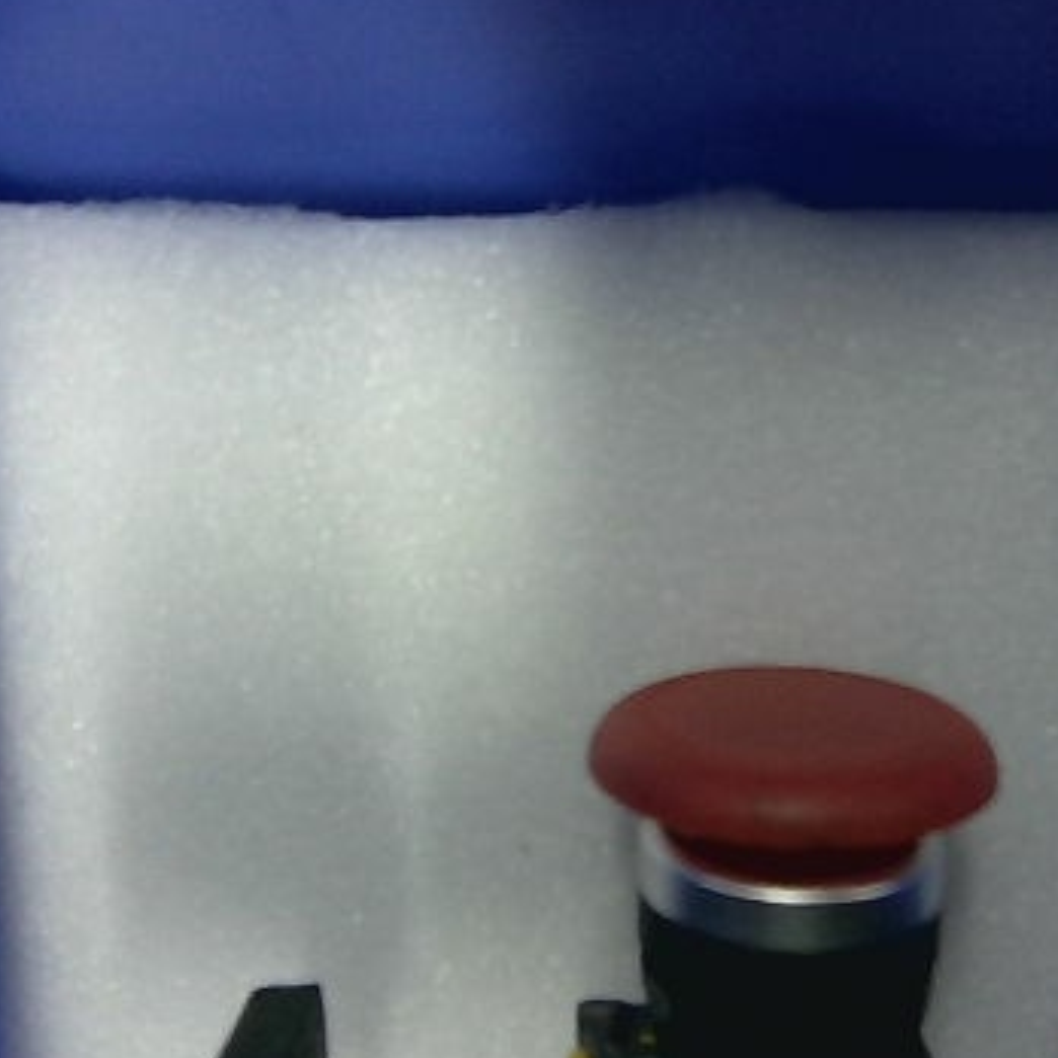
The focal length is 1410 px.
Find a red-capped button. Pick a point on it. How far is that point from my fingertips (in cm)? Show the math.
Where the fingertips would meet: pixel (725, 1028), depth ≈ 16.0 cm
Red-capped button: pixel (773, 773), depth ≈ 12.6 cm
Forward = object depth - fingertip depth = 12.6 - 16.0 = -3.4 cm
Right of the fingertips ≈ 0.2 cm
Down from the fingertips ≈ -3.5 cm
Distance = sqrt(forward^2 + right^2 + down^2) = sqrt((-3.4)^2 + 0.2^2 + (-3.5)^2) = 4.9 cm
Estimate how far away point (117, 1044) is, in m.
0.162
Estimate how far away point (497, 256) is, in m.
0.151
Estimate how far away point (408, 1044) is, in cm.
16.2
